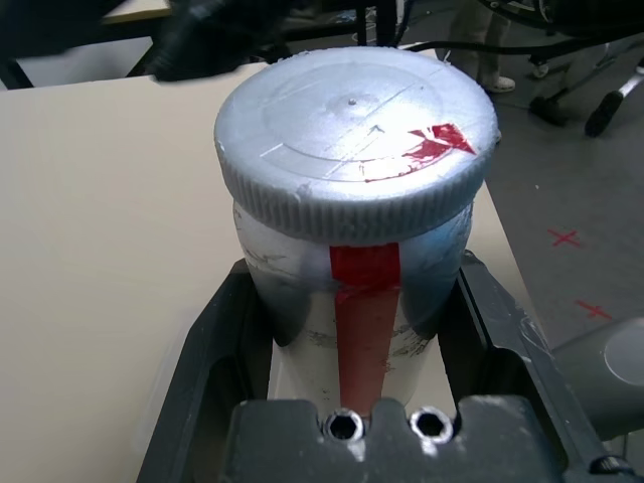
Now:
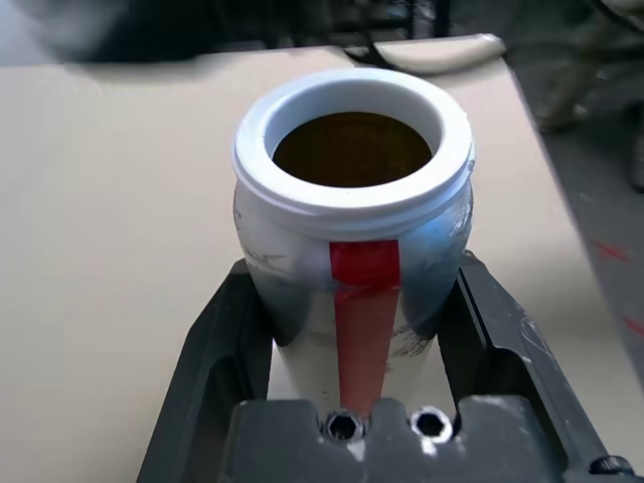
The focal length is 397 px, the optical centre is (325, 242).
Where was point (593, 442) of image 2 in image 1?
on the gripper
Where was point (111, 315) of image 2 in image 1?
[39, 356]
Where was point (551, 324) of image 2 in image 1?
hidden
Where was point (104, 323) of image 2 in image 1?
[31, 366]
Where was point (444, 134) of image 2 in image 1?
moved
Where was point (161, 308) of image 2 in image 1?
[95, 342]
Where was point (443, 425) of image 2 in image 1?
on the gripper
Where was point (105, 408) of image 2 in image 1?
[34, 459]
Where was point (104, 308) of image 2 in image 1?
[31, 349]
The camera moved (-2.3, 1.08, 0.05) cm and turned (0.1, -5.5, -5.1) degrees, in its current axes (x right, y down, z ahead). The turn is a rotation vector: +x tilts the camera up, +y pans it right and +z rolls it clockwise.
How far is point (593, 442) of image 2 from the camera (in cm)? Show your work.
In image 1: it moves with the camera, so can't triangulate
Estimated depth ≈ 6.1 cm
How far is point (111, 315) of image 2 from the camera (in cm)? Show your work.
In image 1: (39, 356)
Lens distortion: too large to triangulate
Estimated depth ≈ 32.5 cm
